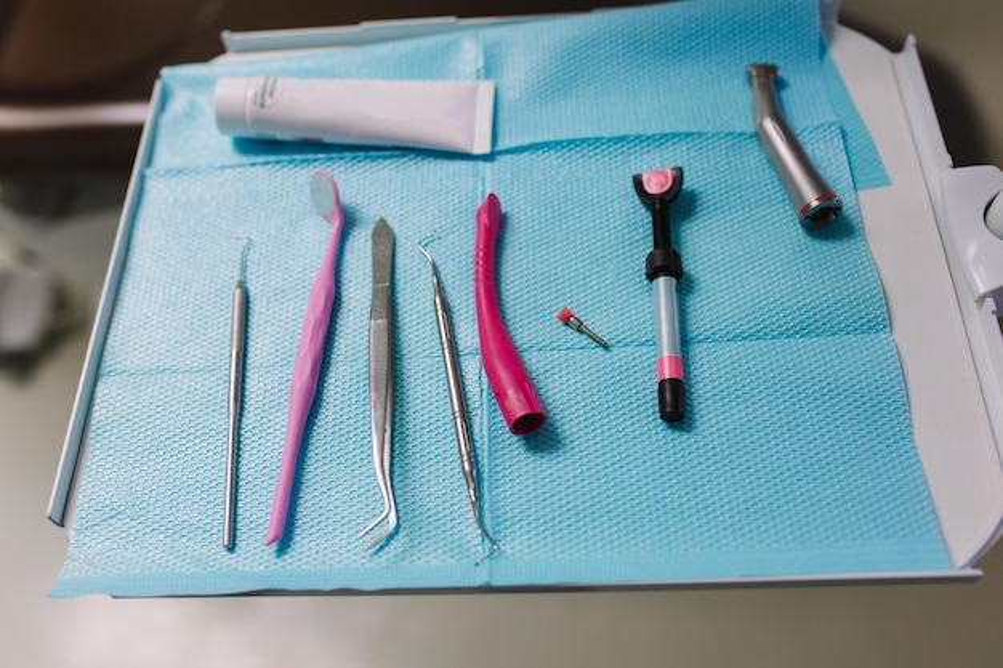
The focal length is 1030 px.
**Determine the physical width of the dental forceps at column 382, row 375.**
1.0 cm

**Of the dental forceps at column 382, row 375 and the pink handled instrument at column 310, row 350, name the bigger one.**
the pink handled instrument

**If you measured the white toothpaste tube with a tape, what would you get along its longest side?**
13.6 cm

